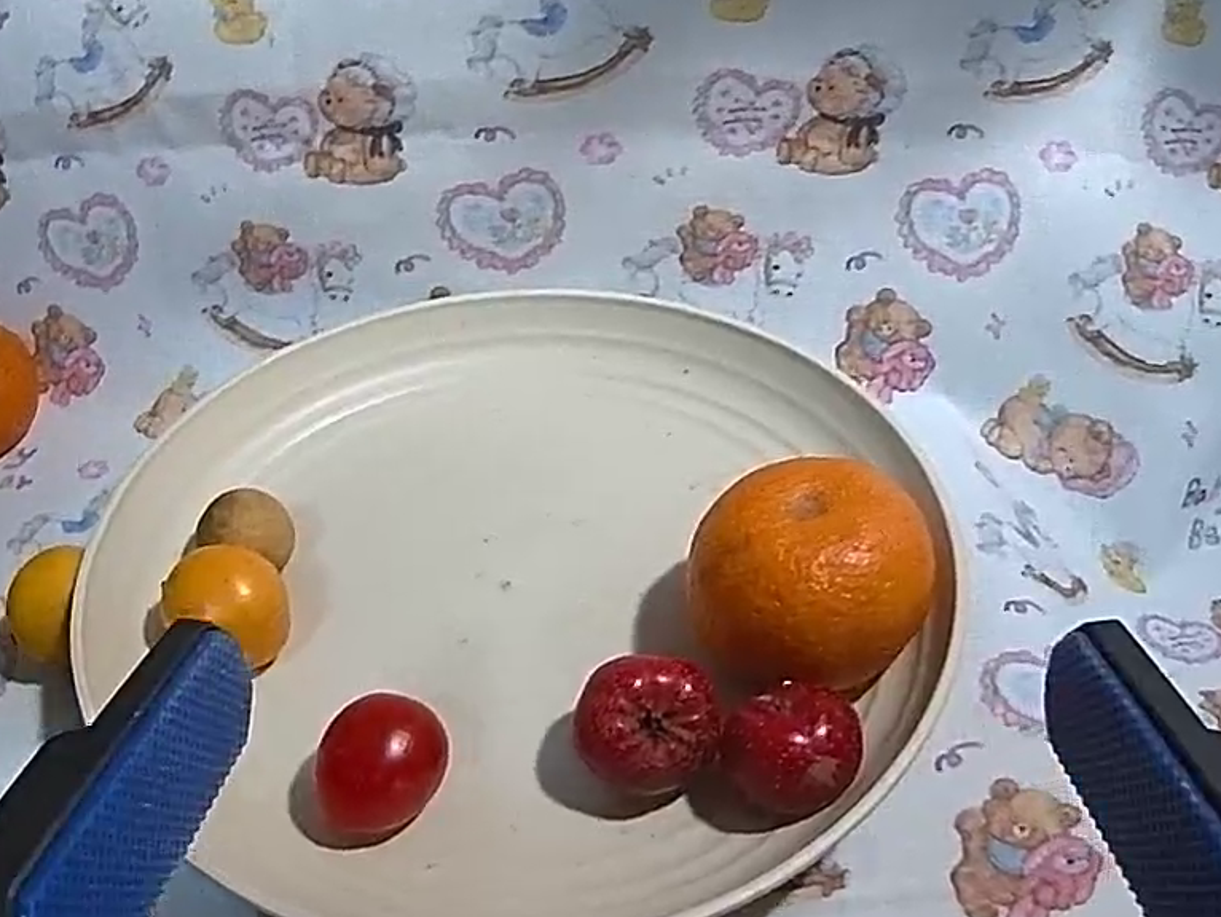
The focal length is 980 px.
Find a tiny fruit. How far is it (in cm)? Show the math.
Location: (644, 728)
Edges: (572, 715), (719, 734)
Span in pixels = √((719 − 572)² + (734 − 715)²) = 148 px
Real span ≈ 2.7 cm
Depth = focal length × real span / span in pixels = 980 × 2.7 / 148 = 17.9 cm
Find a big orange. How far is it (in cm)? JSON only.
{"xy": [812, 568], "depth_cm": 17.6}
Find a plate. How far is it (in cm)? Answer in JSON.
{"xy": [493, 476], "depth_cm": 24.8}
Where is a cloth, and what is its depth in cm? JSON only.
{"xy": [1167, 302], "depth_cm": 25.9}
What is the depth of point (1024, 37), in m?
0.246
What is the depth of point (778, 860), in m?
0.146
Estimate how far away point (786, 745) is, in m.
0.160
